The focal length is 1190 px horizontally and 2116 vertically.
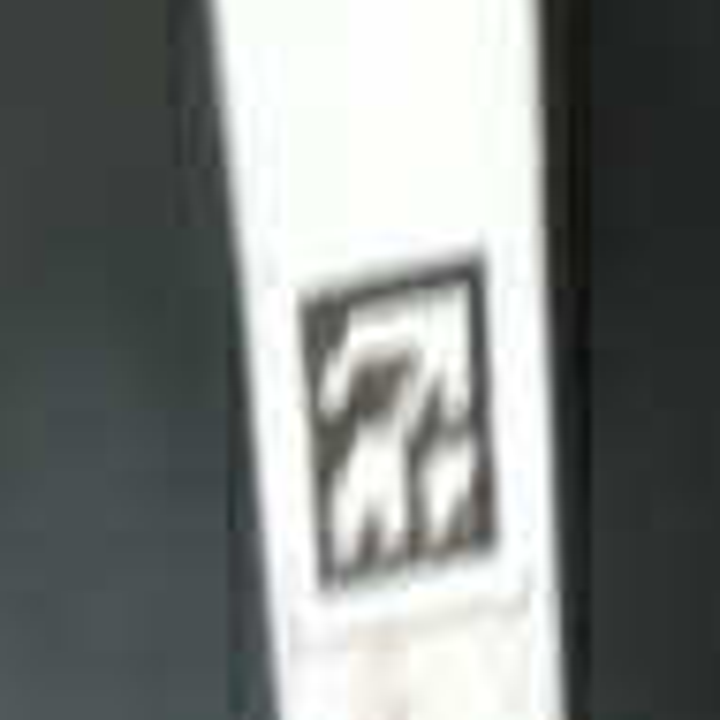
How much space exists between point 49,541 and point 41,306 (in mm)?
18

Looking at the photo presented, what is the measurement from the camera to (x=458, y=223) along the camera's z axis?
12.5cm

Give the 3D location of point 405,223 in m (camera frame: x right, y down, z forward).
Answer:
(0.005, -0.008, 0.124)

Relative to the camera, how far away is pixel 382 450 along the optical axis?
12.8 cm

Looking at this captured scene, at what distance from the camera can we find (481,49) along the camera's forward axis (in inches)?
4.79

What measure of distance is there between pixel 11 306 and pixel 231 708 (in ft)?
0.140

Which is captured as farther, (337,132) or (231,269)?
(231,269)

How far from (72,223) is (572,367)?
66 millimetres

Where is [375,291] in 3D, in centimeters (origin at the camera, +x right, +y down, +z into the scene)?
(0.2, -0.4, 12.5)

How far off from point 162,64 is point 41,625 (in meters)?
0.045

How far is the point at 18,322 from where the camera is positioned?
148 millimetres

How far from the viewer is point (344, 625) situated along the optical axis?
0.130 metres

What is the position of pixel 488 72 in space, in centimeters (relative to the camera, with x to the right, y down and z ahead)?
(1.3, -1.6, 12.2)

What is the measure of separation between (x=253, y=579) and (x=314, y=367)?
0.039 metres

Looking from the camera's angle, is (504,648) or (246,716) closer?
(504,648)

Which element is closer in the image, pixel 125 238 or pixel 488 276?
pixel 488 276

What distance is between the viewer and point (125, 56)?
14.5cm

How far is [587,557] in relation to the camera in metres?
0.165

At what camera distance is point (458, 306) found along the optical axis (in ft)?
0.414

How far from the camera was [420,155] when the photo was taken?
123 millimetres
